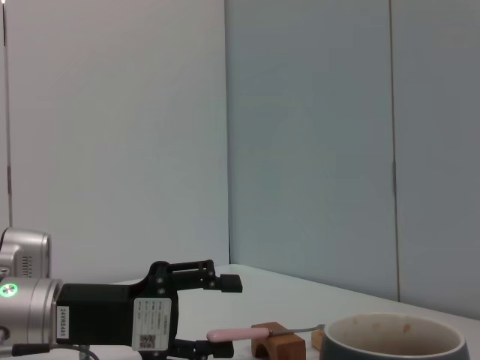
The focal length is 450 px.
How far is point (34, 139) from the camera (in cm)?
75.3
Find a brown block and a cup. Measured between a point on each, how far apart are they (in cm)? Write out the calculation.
Brown block: at (283, 346), depth ≈ 41.8 cm
Cup: at (376, 335), depth ≈ 29.7 cm
Offset in the image plane ≈ 7.1 cm
Depth offset = 41.8 − 29.7 = 12.1 cm
Distance = √(offset in the image plane² + depth offset²) = √(7.1² + 12.1²) = 14.0 cm
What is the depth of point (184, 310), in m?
0.630
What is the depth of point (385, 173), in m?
0.675
